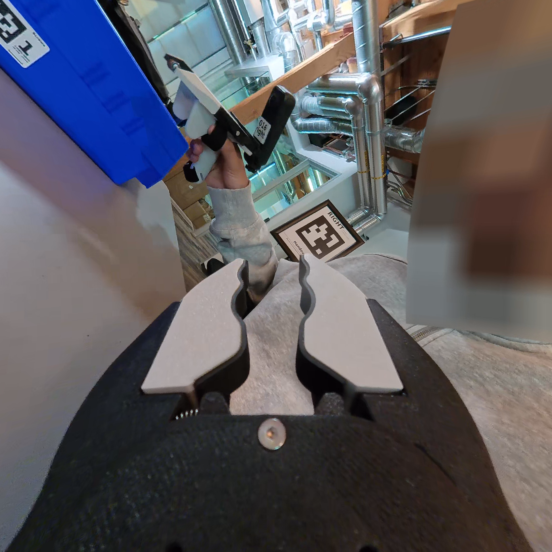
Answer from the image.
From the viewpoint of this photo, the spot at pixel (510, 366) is 22.9 centimetres away.
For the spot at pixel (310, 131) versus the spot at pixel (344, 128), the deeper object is the spot at pixel (310, 131).
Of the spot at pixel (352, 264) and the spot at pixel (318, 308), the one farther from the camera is the spot at pixel (352, 264).
